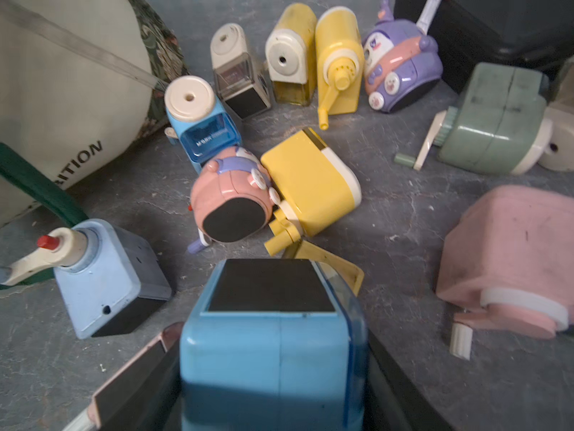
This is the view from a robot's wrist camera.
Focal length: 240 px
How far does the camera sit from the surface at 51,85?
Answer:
Around 18.6 cm.
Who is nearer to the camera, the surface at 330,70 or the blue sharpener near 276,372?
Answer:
The blue sharpener near 276,372.
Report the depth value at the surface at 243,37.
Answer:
Around 27.2 cm.
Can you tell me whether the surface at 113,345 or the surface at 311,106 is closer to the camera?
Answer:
The surface at 113,345.
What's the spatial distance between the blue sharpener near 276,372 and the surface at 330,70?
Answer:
Around 25.2 cm.
